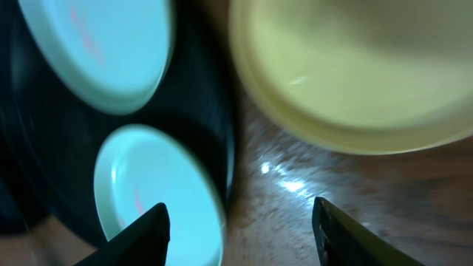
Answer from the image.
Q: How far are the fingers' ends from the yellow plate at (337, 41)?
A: Approx. 14.1 centimeters
